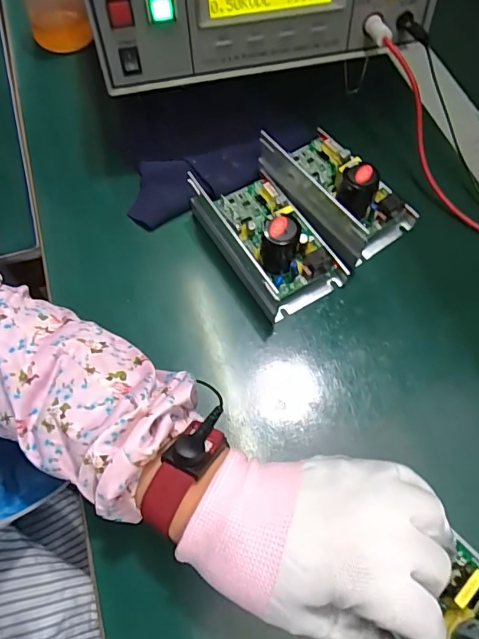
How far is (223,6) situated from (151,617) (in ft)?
1.402

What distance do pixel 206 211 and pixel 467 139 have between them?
0.268m

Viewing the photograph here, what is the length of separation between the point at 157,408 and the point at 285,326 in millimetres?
152

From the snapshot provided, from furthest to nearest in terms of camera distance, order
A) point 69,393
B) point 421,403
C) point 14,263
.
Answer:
point 14,263 → point 421,403 → point 69,393

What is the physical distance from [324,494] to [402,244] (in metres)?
0.255

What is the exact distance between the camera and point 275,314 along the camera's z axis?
0.358 metres

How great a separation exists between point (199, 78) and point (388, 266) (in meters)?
0.225

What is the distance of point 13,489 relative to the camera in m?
0.354

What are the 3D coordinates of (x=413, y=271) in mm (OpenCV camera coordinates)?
(147, -41, 394)

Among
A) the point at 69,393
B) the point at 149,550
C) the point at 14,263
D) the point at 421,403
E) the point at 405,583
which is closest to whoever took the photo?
the point at 405,583

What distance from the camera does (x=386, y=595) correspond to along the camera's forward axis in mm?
200

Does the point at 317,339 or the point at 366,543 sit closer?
the point at 366,543

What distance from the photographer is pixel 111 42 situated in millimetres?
355

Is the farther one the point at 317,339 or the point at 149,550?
the point at 317,339

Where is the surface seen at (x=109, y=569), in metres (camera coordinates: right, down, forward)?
(-0.082, 0.156, 0.293)

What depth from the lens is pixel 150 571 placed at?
0.957ft

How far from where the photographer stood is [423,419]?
34.1 cm

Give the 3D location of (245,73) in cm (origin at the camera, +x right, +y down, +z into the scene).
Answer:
(0.5, -20.9, 39.7)

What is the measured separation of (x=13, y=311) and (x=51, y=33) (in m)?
0.390

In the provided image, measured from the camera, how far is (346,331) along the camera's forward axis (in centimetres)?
36.6

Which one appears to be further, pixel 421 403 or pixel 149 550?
pixel 421 403

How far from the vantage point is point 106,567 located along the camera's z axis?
29.3 centimetres

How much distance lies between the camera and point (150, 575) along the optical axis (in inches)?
11.44
